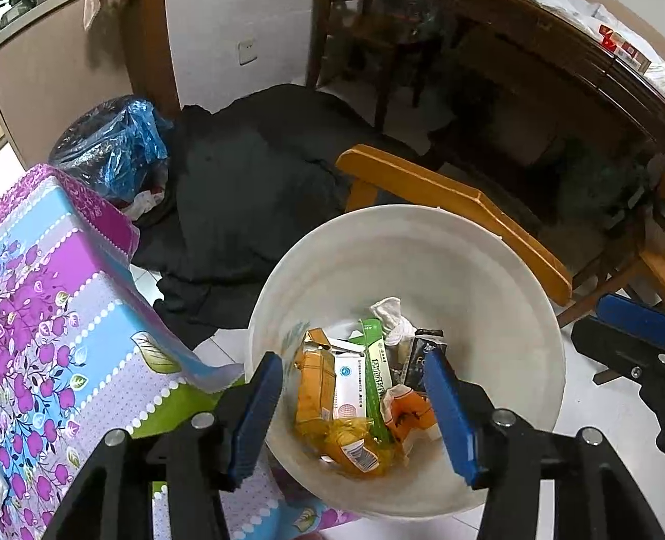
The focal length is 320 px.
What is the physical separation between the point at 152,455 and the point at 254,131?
0.931 meters

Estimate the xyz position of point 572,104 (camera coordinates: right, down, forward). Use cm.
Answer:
(45.8, -33.2, 41.5)

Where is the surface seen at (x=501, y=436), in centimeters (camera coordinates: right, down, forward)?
(4.2, 4.2, 6.3)

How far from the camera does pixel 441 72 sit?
3.852ft

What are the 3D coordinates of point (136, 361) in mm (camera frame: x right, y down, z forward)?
(-144, 65, 191)

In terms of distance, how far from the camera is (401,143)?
0.944m

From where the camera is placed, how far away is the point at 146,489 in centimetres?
5.6

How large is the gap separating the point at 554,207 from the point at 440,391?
3.521 feet

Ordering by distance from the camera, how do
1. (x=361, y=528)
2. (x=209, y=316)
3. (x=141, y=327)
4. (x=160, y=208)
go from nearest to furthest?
(x=141, y=327) → (x=361, y=528) → (x=209, y=316) → (x=160, y=208)

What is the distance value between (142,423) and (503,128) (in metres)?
1.094

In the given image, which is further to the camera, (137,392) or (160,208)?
(160,208)

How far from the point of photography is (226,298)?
75.4 cm

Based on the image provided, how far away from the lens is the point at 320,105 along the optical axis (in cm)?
102.6

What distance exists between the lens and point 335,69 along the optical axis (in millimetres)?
1322

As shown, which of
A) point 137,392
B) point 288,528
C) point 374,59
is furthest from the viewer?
point 374,59

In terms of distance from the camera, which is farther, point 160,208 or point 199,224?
point 160,208

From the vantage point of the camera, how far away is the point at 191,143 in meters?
0.826

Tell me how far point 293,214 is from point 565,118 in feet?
2.153

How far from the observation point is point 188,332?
728 millimetres

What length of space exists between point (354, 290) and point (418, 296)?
0.248 feet

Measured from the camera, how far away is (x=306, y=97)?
1.040 m

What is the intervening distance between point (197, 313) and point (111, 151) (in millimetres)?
503

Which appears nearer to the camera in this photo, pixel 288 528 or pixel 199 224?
pixel 288 528
